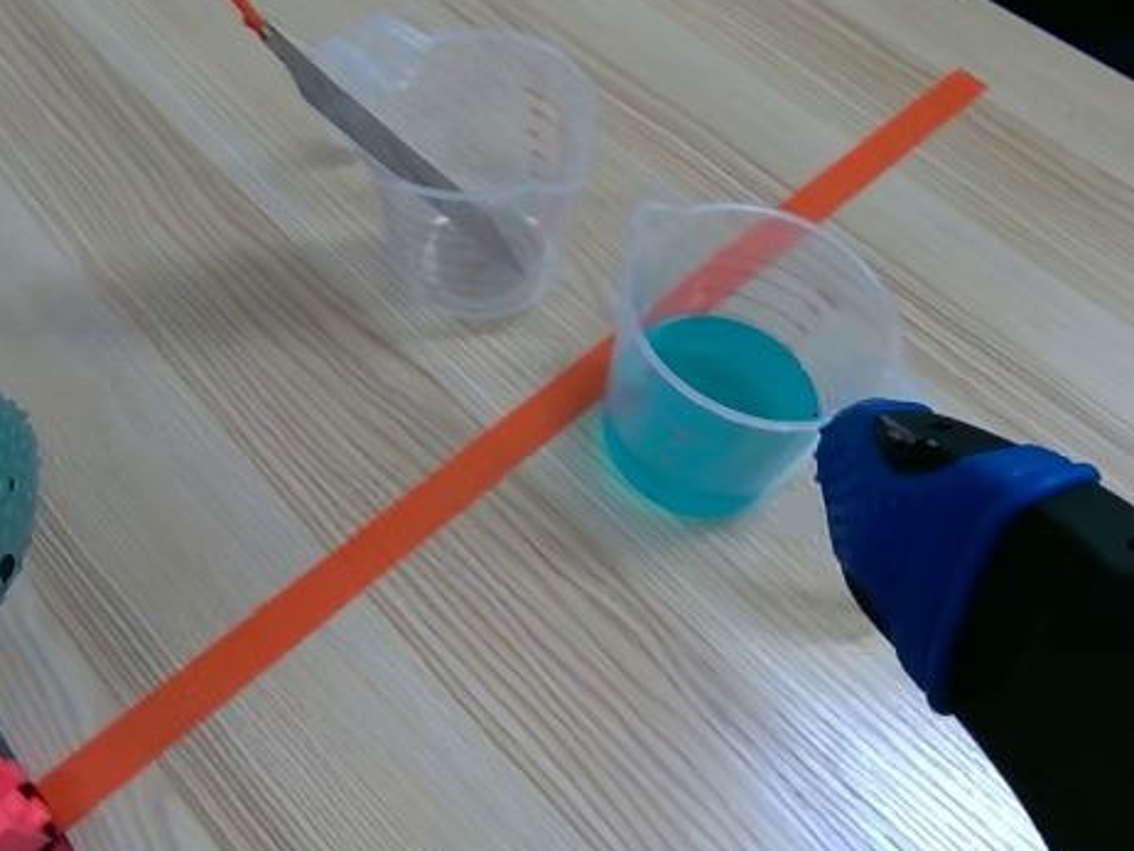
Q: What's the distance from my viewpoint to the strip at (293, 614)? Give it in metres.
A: 0.351 m
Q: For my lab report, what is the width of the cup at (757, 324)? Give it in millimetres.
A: 91 mm
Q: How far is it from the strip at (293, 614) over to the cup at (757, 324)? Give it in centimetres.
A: 20.5 cm
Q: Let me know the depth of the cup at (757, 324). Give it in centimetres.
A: 36.9 cm
